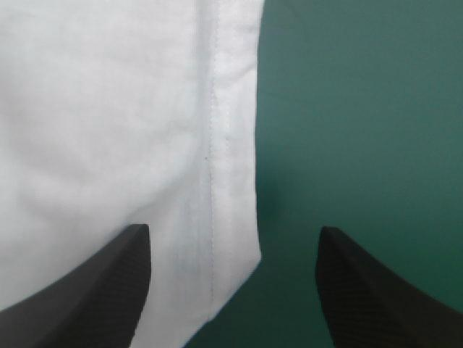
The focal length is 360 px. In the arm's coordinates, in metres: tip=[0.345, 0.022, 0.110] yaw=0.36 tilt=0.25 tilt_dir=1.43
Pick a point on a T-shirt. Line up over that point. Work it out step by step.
T-shirt: at (95, 145)
Spot straight below the gripper: (226, 226)
Offset right in the image ≈ -0.047 m
Offset up in the image ≈ 0.035 m
Image right, in the arm's axes = (cos(yaw), sin(yaw)) = (cos(0.36), sin(0.36)) = (0.936, 0.352)
Image up, in the arm's axes = (-sin(yaw), cos(yaw)) = (-0.352, 0.936)
Move = offset right × image right + offset up × image up = -0.047 × (0.936, 0.352) + 0.035 × (-0.352, 0.936) = (-0.056, 0.016) m
Goal = tip + move = (0.345, 0.022) + (-0.056, 0.016) = (0.289, 0.038) m
Length of the move = √((-0.056)² + 0.016²) = 0.058 m
Lined up to begin with (within 0.02 m)? 0.058 ≥ 0.02, so no
